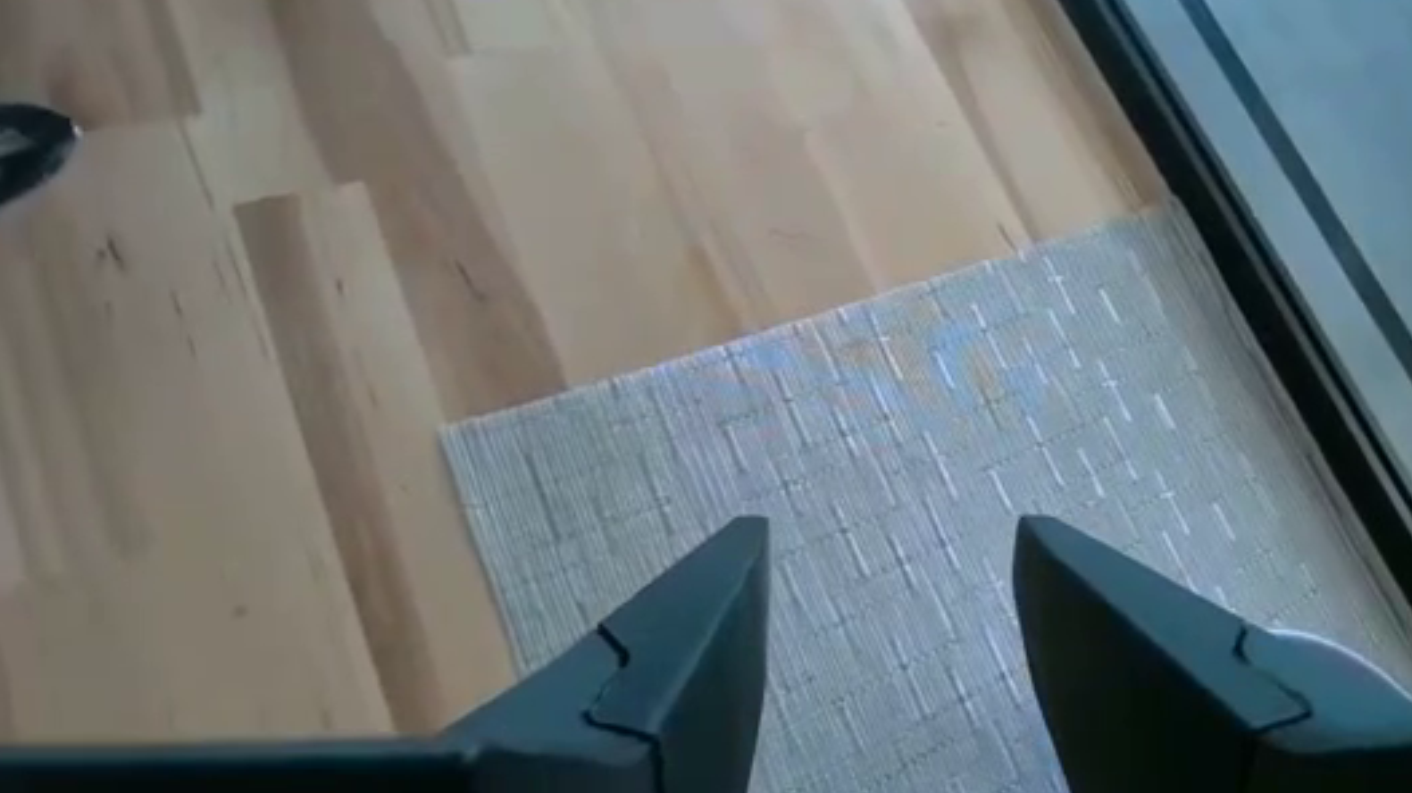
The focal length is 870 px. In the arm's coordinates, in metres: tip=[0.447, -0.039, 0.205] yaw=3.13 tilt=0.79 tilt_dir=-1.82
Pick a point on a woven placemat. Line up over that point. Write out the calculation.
Woven placemat: pixel (1040, 384)
Where the gripper would land: (703, 689)
Gap right in the image ≈ 0.140 m
Gap up in the image ≈ 0.132 m
Image right, in the arm's axes = (cos(yaw), sin(yaw)) = (cos(3.13), sin(3.13)) = (-1.000, 0.012)
Image up, in the arm's axes = (-sin(yaw), cos(yaw)) = (-0.012, -1.000)
Move = gap right * image right + gap up * image up = 0.140 * (-1.000, 0.012) + 0.132 * (-0.012, -1.000) = (-0.142, -0.130) m
Target = tip + move = (0.447, -0.039) + (-0.142, -0.130) = (0.305, -0.169) m
Length of the move = sqrt((-0.142)^2 + (-0.130)^2) = 0.193 m
Already lined up (within 0.02 m)? 0.193 >= 0.02, so no
